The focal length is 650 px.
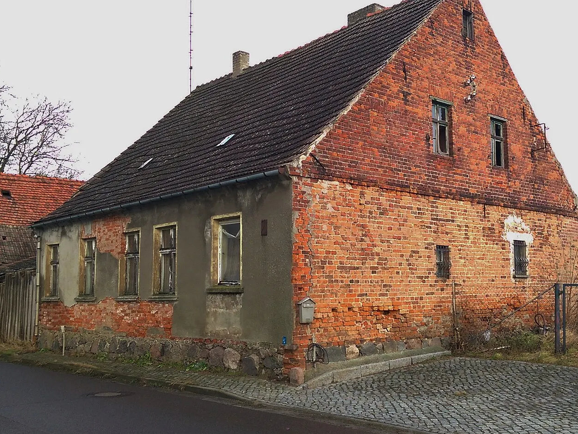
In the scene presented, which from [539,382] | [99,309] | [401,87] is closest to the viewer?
[539,382]

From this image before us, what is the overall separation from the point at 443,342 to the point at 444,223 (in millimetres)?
2520

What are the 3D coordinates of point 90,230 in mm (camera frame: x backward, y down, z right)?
(-17795, 364, -5339)

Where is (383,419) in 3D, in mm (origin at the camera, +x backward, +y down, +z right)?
(-8148, 2595, 1213)

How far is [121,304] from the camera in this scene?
1604 centimetres

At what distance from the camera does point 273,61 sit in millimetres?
18719

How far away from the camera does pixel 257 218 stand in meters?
12.1

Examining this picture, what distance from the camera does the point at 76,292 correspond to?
1817cm

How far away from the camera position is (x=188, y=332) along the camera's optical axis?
13.6m

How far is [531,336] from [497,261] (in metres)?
1.90

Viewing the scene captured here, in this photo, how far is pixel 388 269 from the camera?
1249 centimetres

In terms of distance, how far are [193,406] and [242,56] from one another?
13.8m

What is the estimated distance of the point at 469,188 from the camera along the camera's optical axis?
567 inches

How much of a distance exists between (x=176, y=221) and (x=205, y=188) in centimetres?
160

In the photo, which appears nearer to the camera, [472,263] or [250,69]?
[472,263]

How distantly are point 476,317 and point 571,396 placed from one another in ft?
16.2

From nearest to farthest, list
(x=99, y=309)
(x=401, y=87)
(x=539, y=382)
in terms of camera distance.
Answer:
(x=539, y=382), (x=401, y=87), (x=99, y=309)

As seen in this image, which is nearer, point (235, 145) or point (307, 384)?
point (307, 384)

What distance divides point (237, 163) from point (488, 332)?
6.59 m

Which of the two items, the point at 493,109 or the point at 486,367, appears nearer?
the point at 486,367

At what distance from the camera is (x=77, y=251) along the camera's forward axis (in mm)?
18332

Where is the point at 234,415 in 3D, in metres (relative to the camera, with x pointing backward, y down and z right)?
(-8.88, 2.72, -0.74)

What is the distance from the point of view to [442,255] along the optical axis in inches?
538
